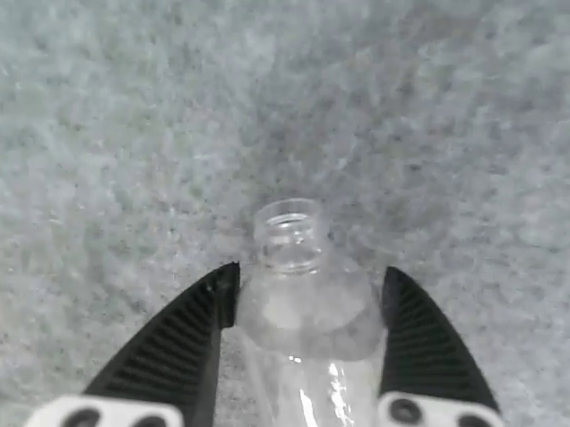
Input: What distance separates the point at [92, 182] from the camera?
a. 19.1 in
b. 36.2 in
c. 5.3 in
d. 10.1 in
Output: c.
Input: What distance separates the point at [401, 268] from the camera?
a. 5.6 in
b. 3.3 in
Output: a.
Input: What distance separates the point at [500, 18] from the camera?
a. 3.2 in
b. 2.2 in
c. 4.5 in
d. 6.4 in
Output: c.
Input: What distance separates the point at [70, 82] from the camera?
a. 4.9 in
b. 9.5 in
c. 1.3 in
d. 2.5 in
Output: a.
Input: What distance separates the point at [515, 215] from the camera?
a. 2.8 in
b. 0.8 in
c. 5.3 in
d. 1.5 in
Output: c.
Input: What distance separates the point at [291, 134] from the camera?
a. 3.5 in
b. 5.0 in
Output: b.
